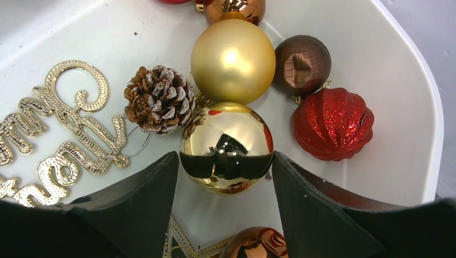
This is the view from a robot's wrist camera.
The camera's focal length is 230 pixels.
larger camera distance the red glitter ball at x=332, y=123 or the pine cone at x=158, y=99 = The red glitter ball
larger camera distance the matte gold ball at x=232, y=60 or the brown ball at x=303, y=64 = The brown ball
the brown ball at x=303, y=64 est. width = 46 mm
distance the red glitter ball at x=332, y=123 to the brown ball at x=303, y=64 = 48 mm
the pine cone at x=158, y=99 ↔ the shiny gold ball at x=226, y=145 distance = 46 mm
